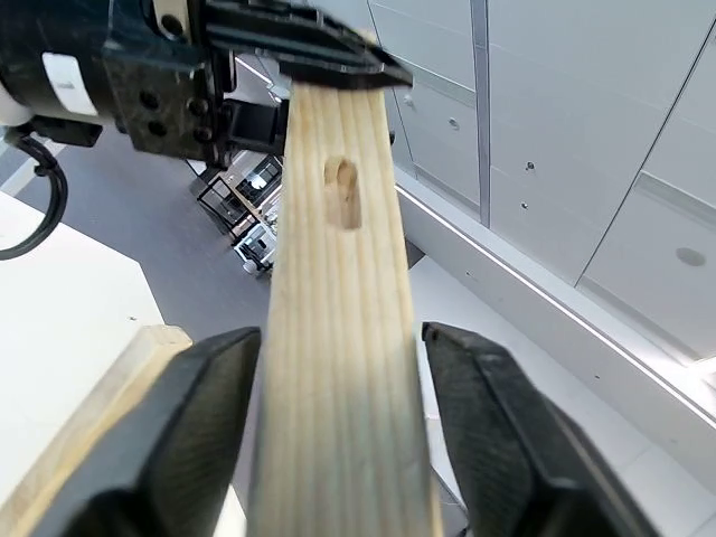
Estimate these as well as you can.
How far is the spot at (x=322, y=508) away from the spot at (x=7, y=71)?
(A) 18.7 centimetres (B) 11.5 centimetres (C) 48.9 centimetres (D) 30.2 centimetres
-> (A) 18.7 centimetres
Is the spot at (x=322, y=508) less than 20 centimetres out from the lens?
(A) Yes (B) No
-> (A) Yes
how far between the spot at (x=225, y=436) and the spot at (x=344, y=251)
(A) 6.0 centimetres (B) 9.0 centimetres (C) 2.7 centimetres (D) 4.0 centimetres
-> (A) 6.0 centimetres
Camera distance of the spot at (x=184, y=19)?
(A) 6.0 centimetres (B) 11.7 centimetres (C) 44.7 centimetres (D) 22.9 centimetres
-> (B) 11.7 centimetres
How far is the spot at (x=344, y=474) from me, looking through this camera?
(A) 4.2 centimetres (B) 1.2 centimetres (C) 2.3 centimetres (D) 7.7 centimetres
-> (D) 7.7 centimetres
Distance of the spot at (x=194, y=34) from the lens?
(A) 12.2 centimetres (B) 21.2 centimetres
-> (A) 12.2 centimetres
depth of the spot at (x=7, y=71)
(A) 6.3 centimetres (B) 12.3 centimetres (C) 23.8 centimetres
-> (B) 12.3 centimetres
